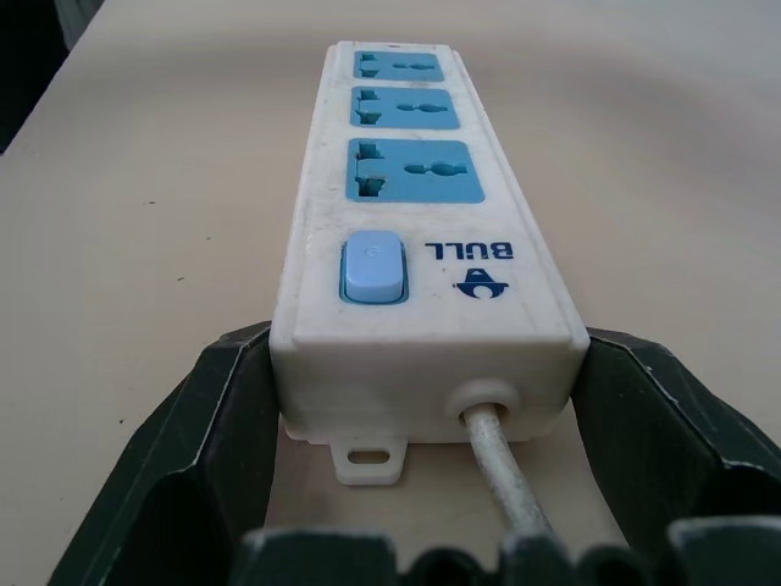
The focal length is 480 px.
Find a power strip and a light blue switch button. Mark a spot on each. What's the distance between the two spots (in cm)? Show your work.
Power strip: at (424, 304), depth ≈ 8.4 cm
Light blue switch button: at (372, 250), depth ≈ 8.9 cm
Difference in the image plane ≈ 1.3 cm
Depth difference = 8.9 - 8.4 = 0.5 cm
Straight-line distance = √(difference in the image plane² + depth difference²) = √(1.3² + 0.5²) = 1.4 cm
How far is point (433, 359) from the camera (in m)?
0.081
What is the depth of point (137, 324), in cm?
11.8
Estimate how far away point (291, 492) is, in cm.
9.7
